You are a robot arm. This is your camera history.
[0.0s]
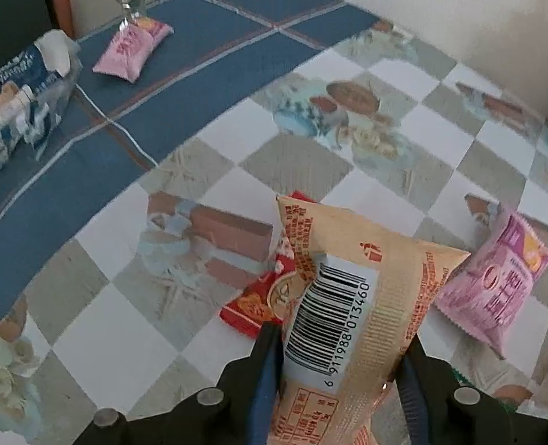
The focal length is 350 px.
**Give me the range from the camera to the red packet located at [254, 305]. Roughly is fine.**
19 cm

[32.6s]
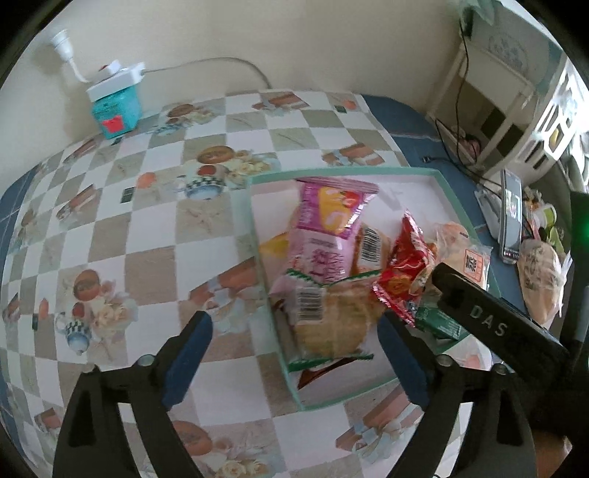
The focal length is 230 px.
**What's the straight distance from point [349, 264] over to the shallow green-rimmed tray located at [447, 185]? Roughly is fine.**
25 cm

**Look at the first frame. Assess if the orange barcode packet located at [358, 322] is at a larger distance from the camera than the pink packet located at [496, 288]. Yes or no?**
no

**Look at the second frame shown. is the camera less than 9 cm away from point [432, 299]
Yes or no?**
no

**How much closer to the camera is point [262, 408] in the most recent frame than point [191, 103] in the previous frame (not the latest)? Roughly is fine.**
13 cm

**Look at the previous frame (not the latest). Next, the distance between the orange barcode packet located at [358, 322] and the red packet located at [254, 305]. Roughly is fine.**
10 cm

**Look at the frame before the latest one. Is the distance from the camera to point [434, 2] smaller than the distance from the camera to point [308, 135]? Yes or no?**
no

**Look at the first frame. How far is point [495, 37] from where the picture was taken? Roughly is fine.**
33 cm

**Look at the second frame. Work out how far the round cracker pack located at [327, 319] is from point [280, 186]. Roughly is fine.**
17 cm

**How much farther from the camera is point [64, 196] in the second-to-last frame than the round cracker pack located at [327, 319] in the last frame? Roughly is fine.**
10 cm

